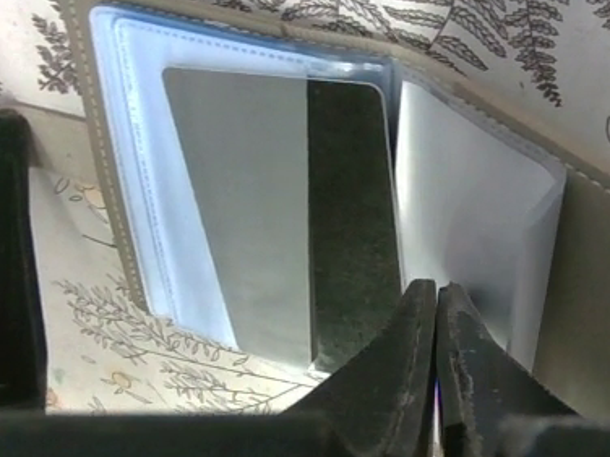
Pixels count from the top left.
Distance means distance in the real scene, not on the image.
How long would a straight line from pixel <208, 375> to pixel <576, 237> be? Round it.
0.15 meters
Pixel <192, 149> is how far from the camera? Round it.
0.17 meters
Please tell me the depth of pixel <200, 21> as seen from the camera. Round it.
0.16 meters
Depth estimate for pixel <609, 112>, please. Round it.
0.13 meters
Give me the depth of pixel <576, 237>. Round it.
0.13 meters
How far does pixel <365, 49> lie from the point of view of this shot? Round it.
0.15 meters
